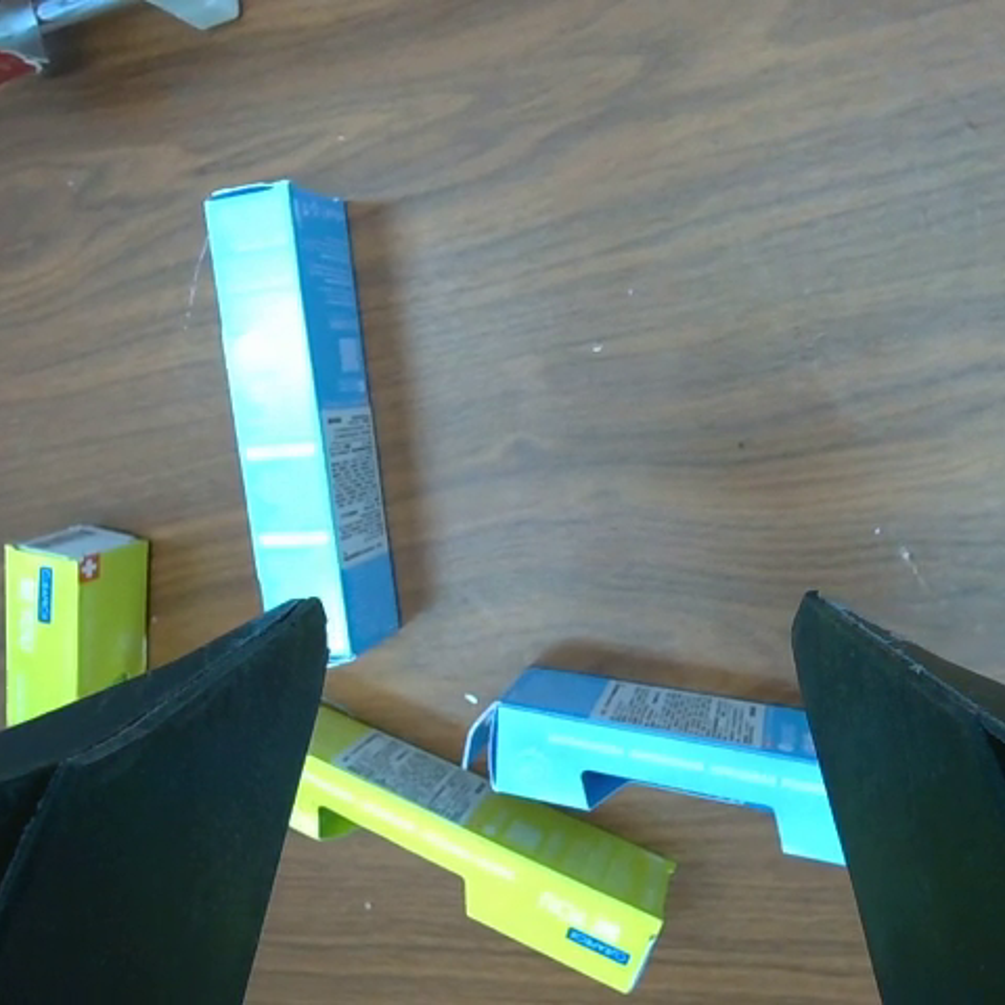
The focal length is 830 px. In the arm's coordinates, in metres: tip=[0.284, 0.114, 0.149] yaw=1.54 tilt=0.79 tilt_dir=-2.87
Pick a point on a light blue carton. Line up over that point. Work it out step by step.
Light blue carton: at (564, 738)
Going straight down, the gripper lands at: (678, 515)
Gap right in the image ≈ -0.030 m
Gap up in the image ≈ -0.068 m
Image right, in the arm's axes = (cos(yaw), sin(yaw)) = (cos(1.54), sin(1.54)) = (0.031, 1.000)
Image up, in the arm's axes = (-sin(yaw), cos(yaw)) = (-1.000, 0.031)
Move = gap right * image right + gap up * image up = -0.030 * (0.031, 1.000) + (-0.068) * (-1.000, 0.031) = (0.067, -0.032) m
New position = tip + move = (0.284, 0.114) + (0.067, -0.032) = (0.351, 0.082) m
Length of the move = sqrt(0.067^2 + (-0.032)^2) = 0.074 m
Lined up before moving (within 0.02 m)? 0.074 >= 0.02, so no
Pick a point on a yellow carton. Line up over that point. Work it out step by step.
Yellow carton: at (76, 585)
Going straight down, the gripper lands at: (678, 515)
Gap right in the image ≈ -0.220 m
Gap up in the image ≈ -0.029 m
Image right, in the arm's axes = (cos(yaw), sin(yaw)) = (cos(1.54), sin(1.54)) = (0.031, 1.000)
Image up, in the arm's axes = (-sin(yaw), cos(yaw)) = (-1.000, 0.031)
Move = gap right * image right + gap up * image up = -0.220 * (0.031, 1.000) + (-0.029) * (-1.000, 0.031) = (0.022, -0.221) m
New position = tip + move = (0.284, 0.114) + (0.022, -0.221) = (0.306, -0.107) m
Length of the move = sqrt(0.022^2 + (-0.221)^2) = 0.222 m
Lined up before moving (within 0.02 m)? 0.222 >= 0.02, so no
